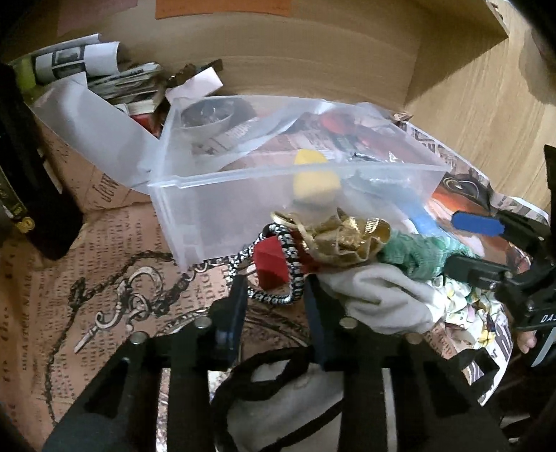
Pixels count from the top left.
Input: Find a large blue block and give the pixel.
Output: Can't see any large blue block
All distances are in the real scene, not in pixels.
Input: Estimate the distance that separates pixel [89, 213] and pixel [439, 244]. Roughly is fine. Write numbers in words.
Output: Three hundred twelve millimetres
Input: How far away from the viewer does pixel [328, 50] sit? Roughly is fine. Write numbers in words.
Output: Two hundred ninety millimetres
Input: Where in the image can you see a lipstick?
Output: No lipstick in view
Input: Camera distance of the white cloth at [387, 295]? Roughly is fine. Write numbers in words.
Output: Ninety-nine millimetres
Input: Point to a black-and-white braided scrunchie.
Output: [294, 259]
